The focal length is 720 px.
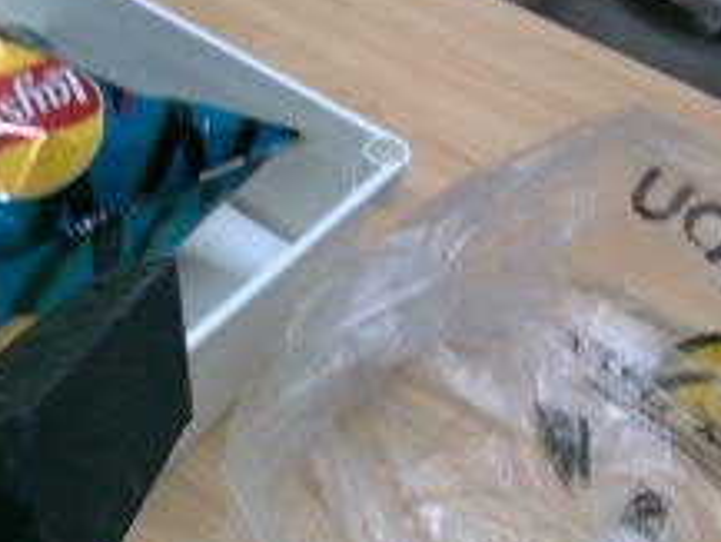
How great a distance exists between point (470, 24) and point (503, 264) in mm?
268

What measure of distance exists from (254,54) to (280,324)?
0.240 m

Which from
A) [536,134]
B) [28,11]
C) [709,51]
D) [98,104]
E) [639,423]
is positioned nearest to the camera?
[98,104]

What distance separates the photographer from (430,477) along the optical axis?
0.931 ft

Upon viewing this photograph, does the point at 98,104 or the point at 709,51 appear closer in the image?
the point at 98,104

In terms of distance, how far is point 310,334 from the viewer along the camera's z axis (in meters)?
0.237

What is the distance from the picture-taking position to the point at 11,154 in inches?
9.06

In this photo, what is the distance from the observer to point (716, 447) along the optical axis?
11.52 inches

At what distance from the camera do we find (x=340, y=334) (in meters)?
0.230

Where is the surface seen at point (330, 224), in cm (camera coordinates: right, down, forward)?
(-1.0, -1.7, 25.8)

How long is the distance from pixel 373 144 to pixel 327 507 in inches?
5.48

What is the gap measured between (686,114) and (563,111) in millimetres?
92

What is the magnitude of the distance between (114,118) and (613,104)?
0.339 metres

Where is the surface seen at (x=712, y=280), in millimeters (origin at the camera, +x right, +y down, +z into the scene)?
(160, 5, 316)

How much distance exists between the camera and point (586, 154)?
29.1 centimetres

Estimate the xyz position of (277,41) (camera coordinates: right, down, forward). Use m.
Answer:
(-0.053, -0.148, 0.467)

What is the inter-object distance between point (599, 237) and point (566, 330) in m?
0.050

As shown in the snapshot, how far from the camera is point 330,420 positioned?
286 mm

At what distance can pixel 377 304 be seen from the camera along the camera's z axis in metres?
0.235

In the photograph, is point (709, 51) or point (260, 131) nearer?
point (260, 131)

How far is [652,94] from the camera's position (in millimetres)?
481

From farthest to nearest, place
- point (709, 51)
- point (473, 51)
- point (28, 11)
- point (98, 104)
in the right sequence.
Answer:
1. point (709, 51)
2. point (473, 51)
3. point (28, 11)
4. point (98, 104)

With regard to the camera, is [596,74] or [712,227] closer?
[712,227]
